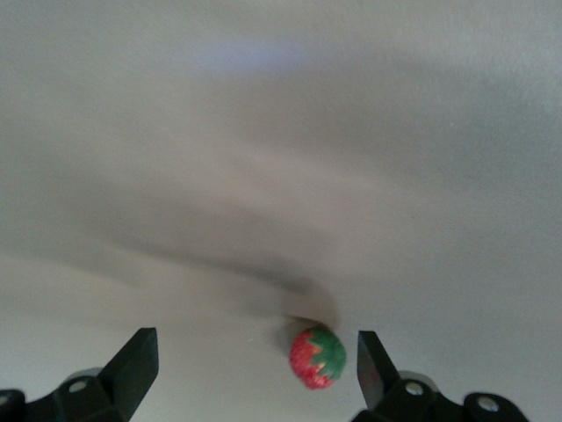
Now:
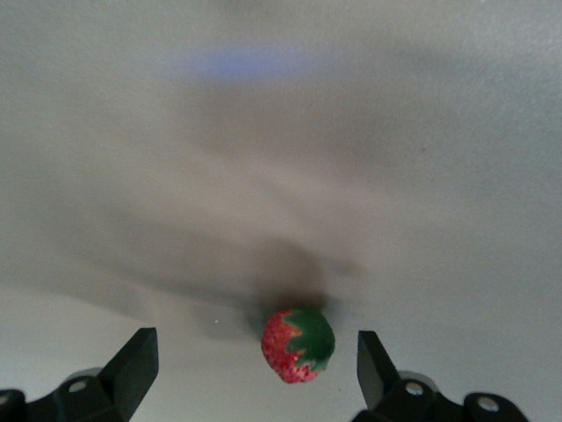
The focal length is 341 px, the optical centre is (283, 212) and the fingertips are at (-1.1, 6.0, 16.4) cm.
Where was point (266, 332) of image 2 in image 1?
[293, 349]
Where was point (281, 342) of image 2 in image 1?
[306, 357]
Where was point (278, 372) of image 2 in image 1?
[303, 381]
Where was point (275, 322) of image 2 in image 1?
[300, 341]
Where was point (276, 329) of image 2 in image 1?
[301, 347]
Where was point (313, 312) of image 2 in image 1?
[328, 332]
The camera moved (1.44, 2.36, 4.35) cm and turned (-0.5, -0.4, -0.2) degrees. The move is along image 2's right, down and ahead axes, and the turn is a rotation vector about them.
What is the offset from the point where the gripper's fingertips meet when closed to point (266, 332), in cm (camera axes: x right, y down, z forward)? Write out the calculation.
In image 1: (293, 349)
Lens distortion: small
Without the rotation = (293, 349) rotated by (0.5, 0.4, 0.2) degrees = (295, 346)
Disparity in x = 295 - 266 = 29 px
Pixels from centre = 295 - 283 = 12 px
Depth = (focal length * move right - pixels from centre * move ahead) / disparity = (341 * 1.44 - 12 * 4.35) / 29 = (491.04 - 52.2) / 29 = 438.84 / 29 = 15.1 cm
Right of the camera = (x - centre x) * depth / focal length = (266 - 283) * 15.1 / 341 = -0.8 cm
Down from the camera = (y - centre y) * depth / focal length = (332 - 212) * 15.1 / 341 = 5.3 cm
From the fingertips = (right, down, depth) - fingertips = (-0.8, 5.3, 15.1) - (-1.1, 6.0, 16.4) = (0.3, -0.7, -1.3) cm
Would closing now pinch that exact spot? yes
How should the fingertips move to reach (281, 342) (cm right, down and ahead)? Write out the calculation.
In image 1: (306, 357)
Lens distortion: small
Without the rotation = (306, 357) rotated by (0.5, 0.4, 0.2) degrees = (308, 354)
Disparity in x = 308 - 281 = 27 px
Pixels from centre = 308 - 283 = 25 px
Depth = (focal length * move right - pixels from centre * move ahead) / disparity = (341 * 1.44 - 25 * 4.35) / 27 = (491.04 - 108.75) / 27 = 382.29 / 27 = 14.2 cm
Right of the camera = (x - centre x) * depth / focal length = (281 - 283) * 14.2 / 341 = -0.1 cm
Down from the camera = (y - centre y) * depth / focal length = (342 - 212) * 14.2 / 341 = 5.4 cm
From the fingertips = (right, down, depth) - fingertips = (-0.1, 5.4, 14.2) - (-1.1, 6.0, 16.4) = (1.0, -0.6, -2.2) cm
Would closing now pinch that exact spot? yes
